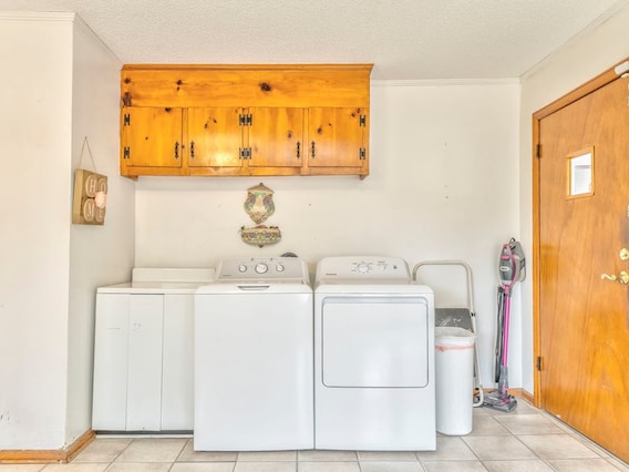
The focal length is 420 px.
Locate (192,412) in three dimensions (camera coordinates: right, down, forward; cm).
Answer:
(-75, 108, 256)

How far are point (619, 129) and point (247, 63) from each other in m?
2.31

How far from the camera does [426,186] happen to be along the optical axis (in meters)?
3.32

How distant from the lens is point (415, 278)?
3.28m

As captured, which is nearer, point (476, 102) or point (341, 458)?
point (341, 458)

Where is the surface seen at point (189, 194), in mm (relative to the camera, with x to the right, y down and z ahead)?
(-979, -326, 3297)

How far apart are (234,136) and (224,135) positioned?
2.8 inches

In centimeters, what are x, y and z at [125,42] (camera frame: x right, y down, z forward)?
(-119, -122, 265)

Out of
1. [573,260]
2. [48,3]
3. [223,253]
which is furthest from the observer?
[223,253]

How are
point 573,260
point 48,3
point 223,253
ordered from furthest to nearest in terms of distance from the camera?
1. point 223,253
2. point 573,260
3. point 48,3

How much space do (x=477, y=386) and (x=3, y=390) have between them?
305cm

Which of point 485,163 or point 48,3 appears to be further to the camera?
point 485,163

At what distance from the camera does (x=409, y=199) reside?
3.31m

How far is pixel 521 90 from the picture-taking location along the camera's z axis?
130 inches

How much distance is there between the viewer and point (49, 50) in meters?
2.32

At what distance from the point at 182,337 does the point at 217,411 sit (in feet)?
1.65

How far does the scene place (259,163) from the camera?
3.03m

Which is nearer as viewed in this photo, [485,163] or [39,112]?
[39,112]

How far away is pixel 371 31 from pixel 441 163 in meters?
1.22

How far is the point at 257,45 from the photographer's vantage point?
270cm

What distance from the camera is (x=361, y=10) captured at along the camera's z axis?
2287 millimetres

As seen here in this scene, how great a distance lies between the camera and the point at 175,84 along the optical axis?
3.01 meters

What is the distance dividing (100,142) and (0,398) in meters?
1.57
